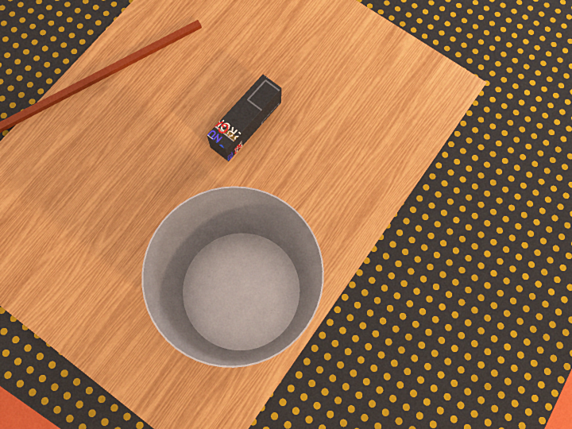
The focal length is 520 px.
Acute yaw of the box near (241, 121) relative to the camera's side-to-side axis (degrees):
51°
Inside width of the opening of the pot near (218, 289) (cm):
15.4 cm
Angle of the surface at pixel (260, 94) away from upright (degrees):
90°
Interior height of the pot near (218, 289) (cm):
13.3 cm
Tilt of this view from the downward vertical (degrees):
15°
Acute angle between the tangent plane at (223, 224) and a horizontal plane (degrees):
84°
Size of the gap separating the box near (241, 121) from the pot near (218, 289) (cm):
8.3 cm
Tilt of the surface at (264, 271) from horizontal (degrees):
0°
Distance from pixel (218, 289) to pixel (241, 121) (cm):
19.1 cm
